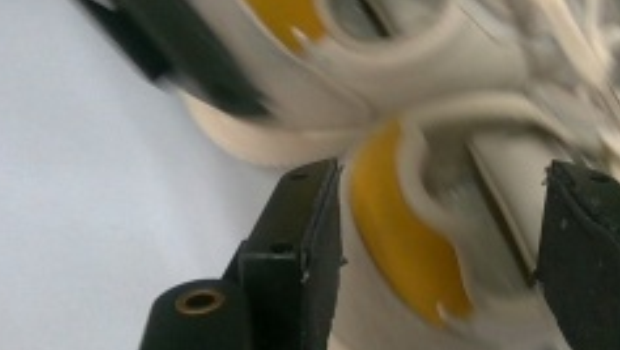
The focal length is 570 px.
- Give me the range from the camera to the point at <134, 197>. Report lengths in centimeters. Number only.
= 19.2
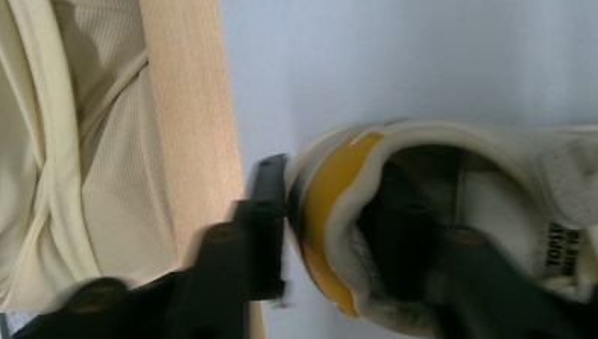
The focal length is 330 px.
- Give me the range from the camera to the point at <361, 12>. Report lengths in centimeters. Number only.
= 13.1
